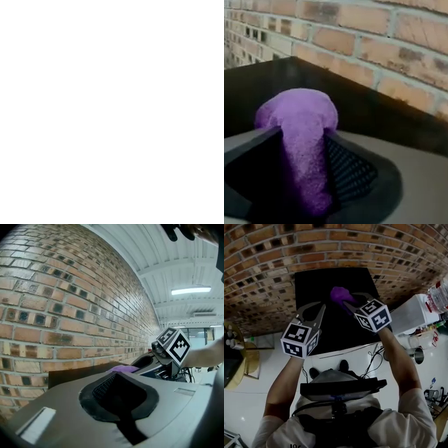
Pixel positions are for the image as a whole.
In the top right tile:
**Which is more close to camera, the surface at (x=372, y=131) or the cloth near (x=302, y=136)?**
The cloth near (x=302, y=136)

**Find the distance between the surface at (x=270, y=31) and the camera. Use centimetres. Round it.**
Approximately 37 cm

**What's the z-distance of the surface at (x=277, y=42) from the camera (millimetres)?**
Approximately 377 mm

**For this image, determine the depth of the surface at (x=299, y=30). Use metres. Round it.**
Approximately 0.31 m

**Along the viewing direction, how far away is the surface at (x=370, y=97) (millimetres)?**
Approximately 270 mm

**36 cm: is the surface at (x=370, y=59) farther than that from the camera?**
No

